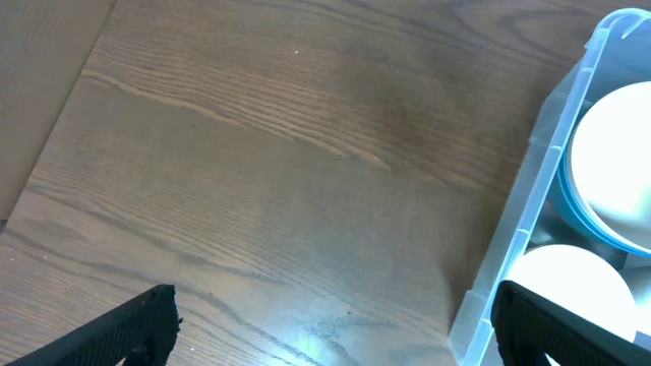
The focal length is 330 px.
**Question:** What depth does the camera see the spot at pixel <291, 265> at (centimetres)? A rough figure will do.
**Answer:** Depth: 43 centimetres.

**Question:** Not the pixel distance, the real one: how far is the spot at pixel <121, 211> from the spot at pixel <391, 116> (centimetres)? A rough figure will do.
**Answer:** About 40 centimetres apart.

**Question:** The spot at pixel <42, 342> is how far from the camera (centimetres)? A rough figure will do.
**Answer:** Approximately 44 centimetres.

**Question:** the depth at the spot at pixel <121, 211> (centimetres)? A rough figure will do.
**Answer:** Close to 47 centimetres.

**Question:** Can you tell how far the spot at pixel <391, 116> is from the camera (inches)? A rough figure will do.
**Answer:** Approximately 18 inches.

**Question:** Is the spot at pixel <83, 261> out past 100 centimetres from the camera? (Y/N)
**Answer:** N.

